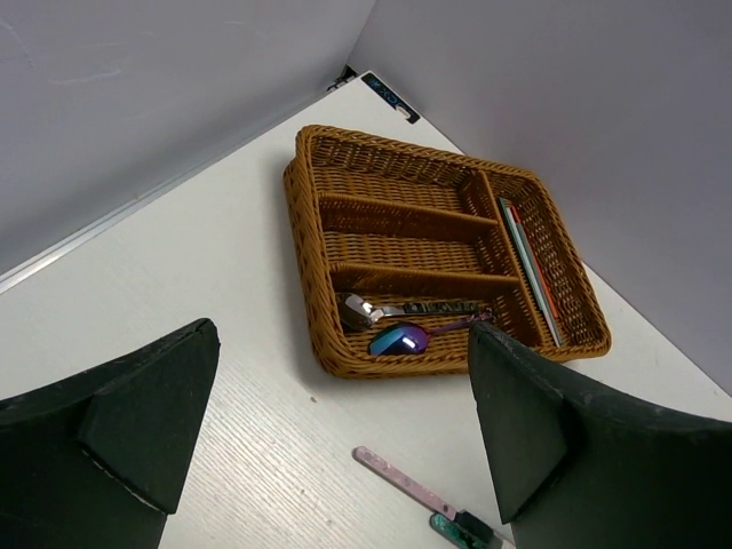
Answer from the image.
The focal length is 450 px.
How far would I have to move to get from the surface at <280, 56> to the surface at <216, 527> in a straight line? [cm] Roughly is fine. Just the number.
50
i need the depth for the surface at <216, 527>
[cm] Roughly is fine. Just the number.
34
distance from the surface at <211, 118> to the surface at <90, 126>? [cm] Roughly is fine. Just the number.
17
